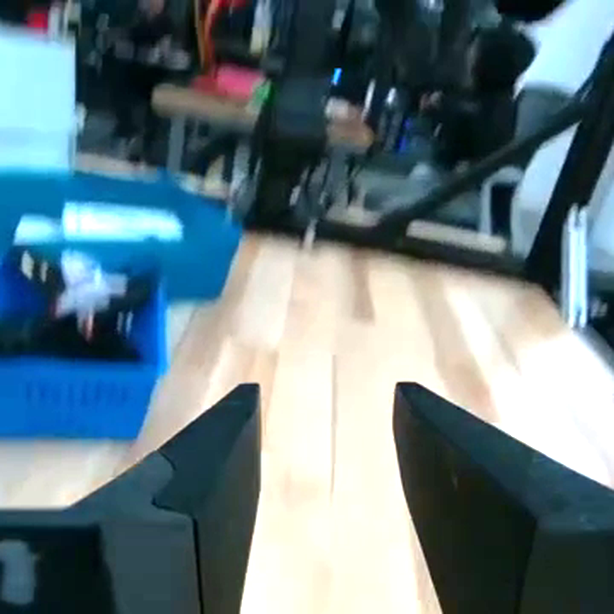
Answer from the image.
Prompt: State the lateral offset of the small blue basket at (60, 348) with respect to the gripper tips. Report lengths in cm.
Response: left: 13.6

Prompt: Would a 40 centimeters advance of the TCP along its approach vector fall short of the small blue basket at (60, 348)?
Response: No.

